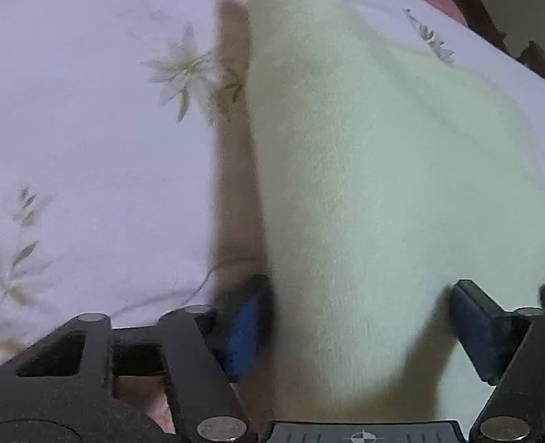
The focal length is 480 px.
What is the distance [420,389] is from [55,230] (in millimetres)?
111

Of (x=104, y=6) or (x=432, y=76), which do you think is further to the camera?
(x=432, y=76)

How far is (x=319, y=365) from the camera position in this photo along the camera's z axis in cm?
12.2

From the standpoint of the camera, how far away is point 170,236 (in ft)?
0.479

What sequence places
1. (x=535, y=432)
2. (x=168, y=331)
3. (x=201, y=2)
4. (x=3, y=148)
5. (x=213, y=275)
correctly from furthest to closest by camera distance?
(x=201, y=2), (x=213, y=275), (x=3, y=148), (x=168, y=331), (x=535, y=432)

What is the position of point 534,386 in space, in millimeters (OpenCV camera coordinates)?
(42, 29, 69)

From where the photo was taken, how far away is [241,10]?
209 mm

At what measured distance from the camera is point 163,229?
0.478ft

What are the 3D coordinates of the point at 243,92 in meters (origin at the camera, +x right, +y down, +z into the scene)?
(-0.012, -0.051, 0.189)

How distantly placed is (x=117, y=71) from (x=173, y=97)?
23mm

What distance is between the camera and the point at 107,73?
0.511 ft

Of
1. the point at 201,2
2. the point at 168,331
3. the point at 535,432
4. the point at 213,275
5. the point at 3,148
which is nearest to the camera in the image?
the point at 535,432

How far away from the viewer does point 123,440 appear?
0.210 ft

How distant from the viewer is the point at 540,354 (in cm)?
7.8

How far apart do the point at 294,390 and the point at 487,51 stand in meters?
0.354

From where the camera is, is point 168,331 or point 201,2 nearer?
point 168,331

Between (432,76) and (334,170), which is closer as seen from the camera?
(334,170)

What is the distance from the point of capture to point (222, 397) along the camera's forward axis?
76 millimetres

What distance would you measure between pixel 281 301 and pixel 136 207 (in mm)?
52

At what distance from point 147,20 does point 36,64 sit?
2.10 inches

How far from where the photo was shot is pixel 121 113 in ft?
0.503

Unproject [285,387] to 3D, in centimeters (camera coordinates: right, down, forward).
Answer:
(0.2, 4.4, 12.4)
